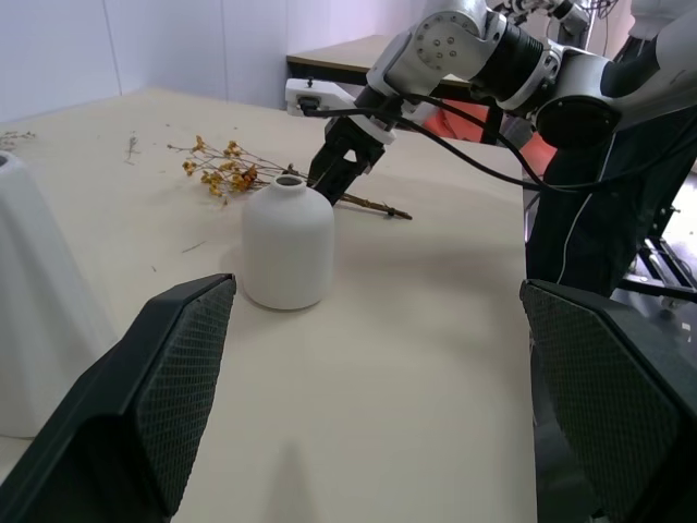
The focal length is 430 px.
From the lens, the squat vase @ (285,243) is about 30.7 centimetres away.
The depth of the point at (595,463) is 7.3 centimetres.
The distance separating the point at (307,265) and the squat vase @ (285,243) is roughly 2.3 centimetres.
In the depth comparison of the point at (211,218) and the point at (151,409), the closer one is the point at (151,409).
